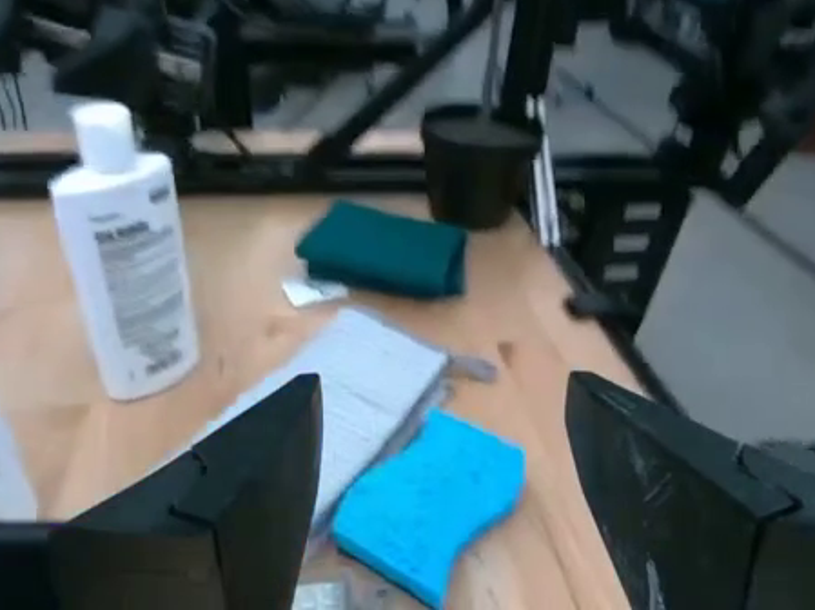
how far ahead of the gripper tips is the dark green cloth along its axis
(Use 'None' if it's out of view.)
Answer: about 38.3 cm
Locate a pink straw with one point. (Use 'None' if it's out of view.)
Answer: None
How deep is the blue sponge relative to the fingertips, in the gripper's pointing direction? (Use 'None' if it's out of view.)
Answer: about 15.9 cm
